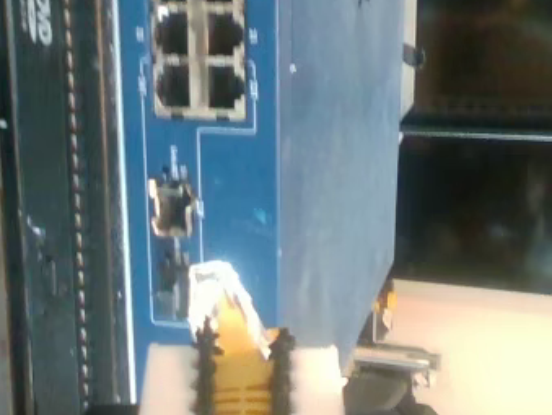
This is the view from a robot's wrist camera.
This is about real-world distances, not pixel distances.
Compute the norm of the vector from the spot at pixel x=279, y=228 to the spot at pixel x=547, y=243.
Best guess: 2491 mm.

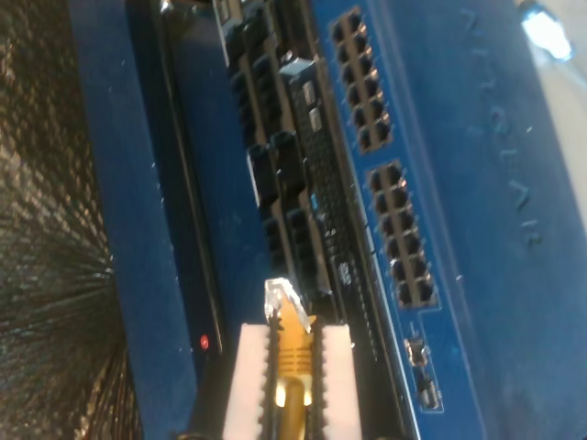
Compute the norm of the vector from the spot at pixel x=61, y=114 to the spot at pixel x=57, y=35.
Best guess: 64 mm.

